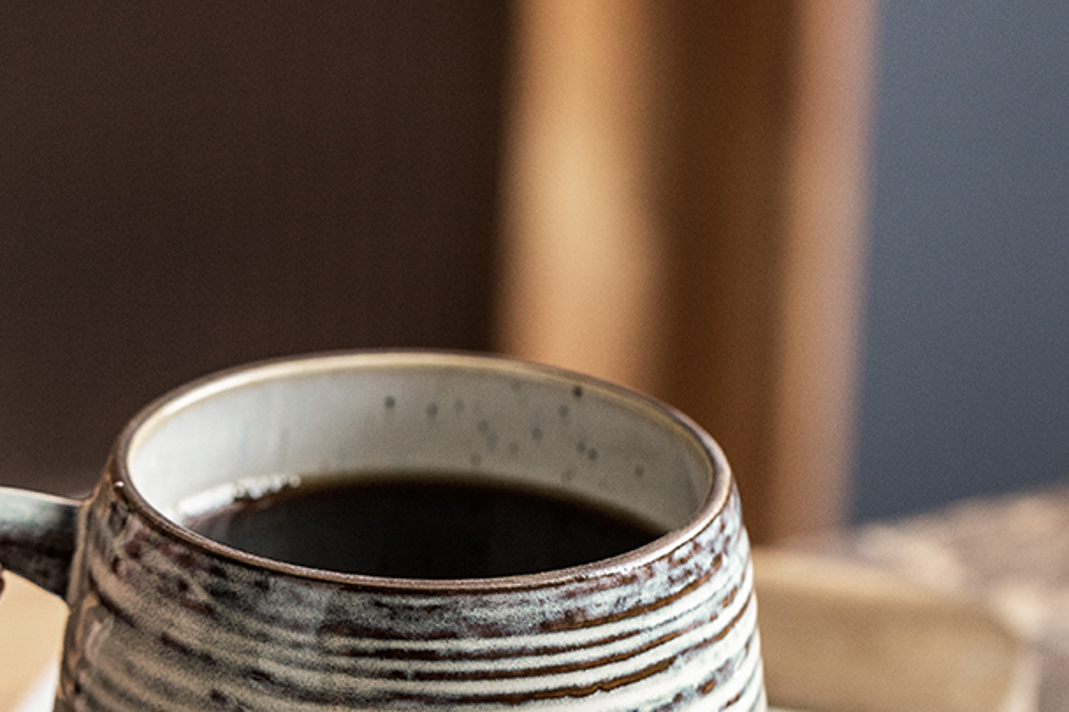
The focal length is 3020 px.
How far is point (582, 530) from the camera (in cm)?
43.2
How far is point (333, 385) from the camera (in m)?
0.437
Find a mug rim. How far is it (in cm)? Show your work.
Location: (422, 359)
Opposite edges: (116, 443), (734, 486)
Size in pixels = √((734 − 116)² + (486 − 443)²) = 619 px
Actual size ≈ 8.4 cm
Depth = focal length × actual size ÷ size in pixels = 3020 × 8.4 ÷ 619 = 41.0 cm
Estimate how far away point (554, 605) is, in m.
0.372
